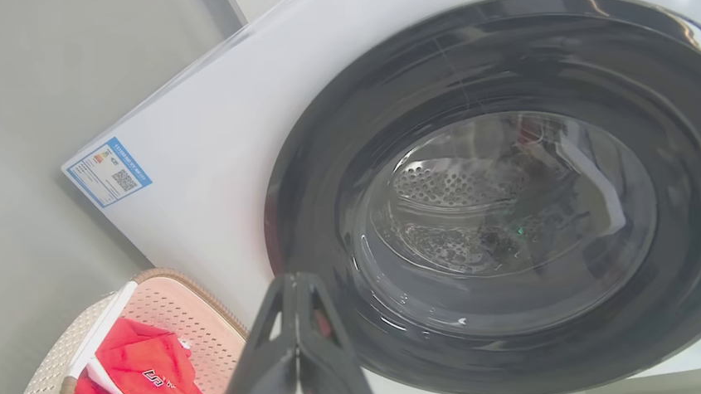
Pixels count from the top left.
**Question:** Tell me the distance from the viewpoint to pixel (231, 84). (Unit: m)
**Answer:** 0.405 m.

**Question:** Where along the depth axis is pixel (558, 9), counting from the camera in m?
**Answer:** 0.324 m.

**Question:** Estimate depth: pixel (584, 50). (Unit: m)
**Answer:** 0.330 m.

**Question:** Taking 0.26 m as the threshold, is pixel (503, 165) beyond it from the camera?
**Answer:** Yes.

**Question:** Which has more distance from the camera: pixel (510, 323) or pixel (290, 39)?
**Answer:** Pixel (510, 323).

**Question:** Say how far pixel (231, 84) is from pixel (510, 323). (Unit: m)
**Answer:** 0.416 m.

